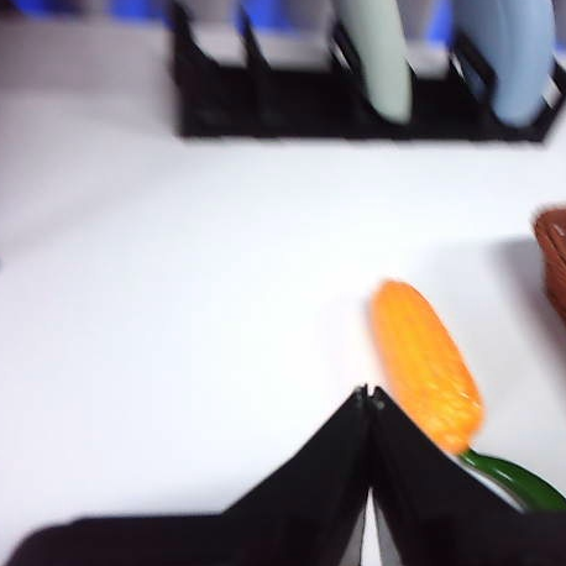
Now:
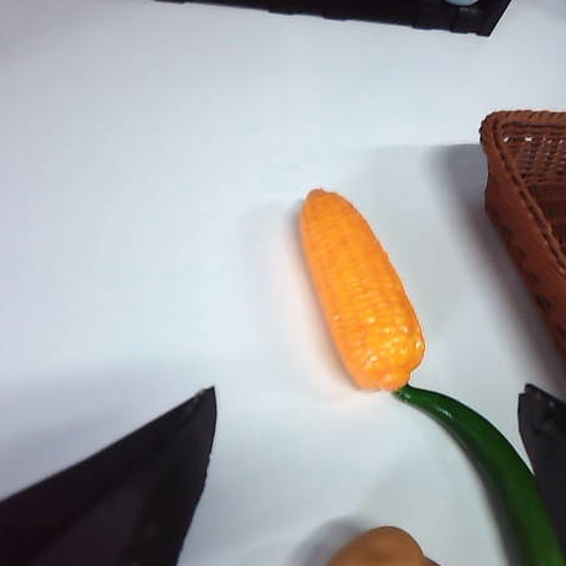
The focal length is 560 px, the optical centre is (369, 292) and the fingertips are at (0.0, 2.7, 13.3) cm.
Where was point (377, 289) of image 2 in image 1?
[438, 361]
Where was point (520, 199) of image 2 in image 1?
out of view
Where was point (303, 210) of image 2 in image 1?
[374, 297]
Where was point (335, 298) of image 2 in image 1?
[401, 369]
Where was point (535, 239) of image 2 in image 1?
out of view
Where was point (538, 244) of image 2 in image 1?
out of view
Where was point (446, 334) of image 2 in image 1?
[510, 403]
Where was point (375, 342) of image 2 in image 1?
[436, 407]
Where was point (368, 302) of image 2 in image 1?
[430, 372]
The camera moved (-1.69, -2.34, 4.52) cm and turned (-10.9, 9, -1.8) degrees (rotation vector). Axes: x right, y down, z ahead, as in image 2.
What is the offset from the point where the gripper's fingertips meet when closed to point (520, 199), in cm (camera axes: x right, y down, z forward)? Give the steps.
Same point in image 1: out of view, so can't triangulate
Depth by eye ≈ 36.2 cm
Right of the camera = (x - centre x) · depth / focal length = (520 - 369) · 36.2 / 560 = 9.8 cm
Down from the camera = (y - centre y) · depth / focal length = (199 - 292) · 36.2 / 560 = -6.0 cm
Offset = (right, down, depth) - fingertips = (9.8, -6.0, 36.2) - (0.0, 2.7, 13.3) = (9.8, -8.7, 22.9) cm
Between the fingers? no
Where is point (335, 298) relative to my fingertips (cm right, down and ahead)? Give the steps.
Same point in image 1: (401, 369)
Lens distortion: small
Corrected for the turn = (401, 369) rotated by (10.9, -9, 1.8) degrees = (312, 261)
Shift in y = 261 - 298 = -37 px
Pixels from centre = 261 - 292 = -31 px
Depth = (focal length · move down - pixels from centre · move ahead) / shift = (560 · (-2.34) - (-31) · 4.52) / (-37) = (-1310.4 - (-140.12)) / (-37) = -1170.28 / (-37) = 31.6 cm
Right of the camera = (x - centre x) · depth / focal length = (335 - 369) · 31.6 / 560 = -1.9 cm
Down from the camera = (y - centre y) · depth / focal length = (298 - 292) · 31.6 / 560 = 0.3 cm
Offset = (right, down, depth) - fingertips = (-1.9, 0.3, 31.6) - (0.0, 2.7, 13.3) = (-1.9, -2.4, 18.3) cm
Between the fingers? no
